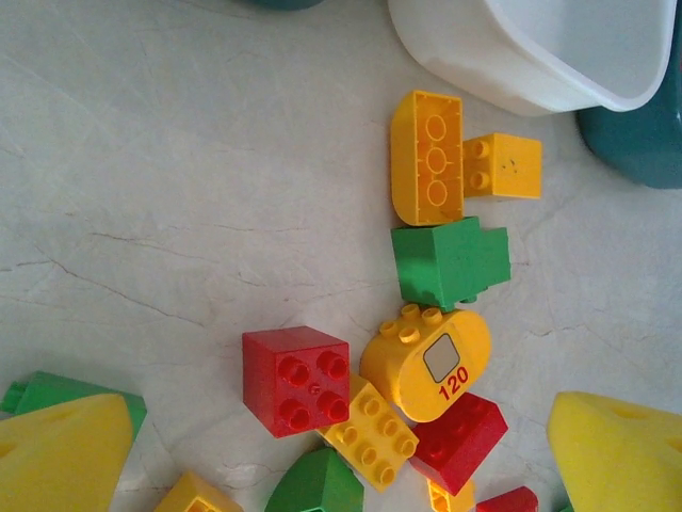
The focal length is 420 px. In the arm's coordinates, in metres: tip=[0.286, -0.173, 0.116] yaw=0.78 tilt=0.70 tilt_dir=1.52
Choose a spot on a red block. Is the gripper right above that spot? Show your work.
Red block: at (296, 381)
Spot straight below the gripper: (213, 341)
Error right in the picture ≈ 0.019 m
Error up in the picture ≈ -0.009 m
Picture right, in the arm's axes = (cos(yaw), sin(yaw)) = (cos(0.78), sin(0.78)) = (0.711, 0.703)
Picture up, in the arm's axes = (-sin(yaw), cos(yaw)) = (-0.703, 0.711)
Move = error right × picture right + error up × picture up = 0.019 × (0.711, 0.703) + (-0.009) × (-0.703, 0.711) = (0.020, 0.007) m
New position = tip + move = (0.286, -0.173) + (0.020, 0.007) = (0.306, -0.166) m
Distance to move = √(0.020² + 0.007²) = 0.021 m
Lined up (within 0.02 m)? 0.021 ≥ 0.02, so no
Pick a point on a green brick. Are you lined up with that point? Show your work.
Green brick: at (451, 261)
Spot straight below the gripper: (213, 341)
Error right in the picture ≈ 0.102 m
Error up in the picture ≈ 0.032 m
Picture right, in the arm's axes = (cos(yaw), sin(yaw)) = (cos(0.78), sin(0.78)) = (0.711, 0.703)
Picture up, in the arm's axes = (-sin(yaw), cos(yaw)) = (-0.703, 0.711)
Move = error right × picture right + error up × picture up = 0.102 × (0.711, 0.703) + 0.032 × (-0.703, 0.711) = (0.050, 0.094) m
New position = tip + move = (0.286, -0.173) + (0.050, 0.094) = (0.336, -0.079) m
Distance to move = √(0.050² + 0.094²) = 0.106 m
Lined up (within 0.02 m)? 0.106 ≥ 0.02, so no
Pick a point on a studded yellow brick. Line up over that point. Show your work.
Studded yellow brick: at (375, 440)
Spot straight below the gripper: (213, 341)
Error right in the picture ≈ 0.069 m
Error up in the picture ≈ -0.050 m
Picture right, in the arm's axes = (cos(yaw), sin(yaw)) = (cos(0.78), sin(0.78)) = (0.711, 0.703)
Picture up, in the arm's axes = (-sin(yaw), cos(yaw)) = (-0.703, 0.711)
Move = error right × picture right + error up × picture up = 0.069 × (0.711, 0.703) + (-0.050) × (-0.703, 0.711) = (0.084, 0.013) m
New position = tip + move = (0.286, -0.173) + (0.084, 0.013) = (0.370, -0.160) m
Distance to move = √(0.084² + 0.013²) = 0.085 m
Lined up already (within 0.02 m)? 0.085 ≥ 0.02, so no
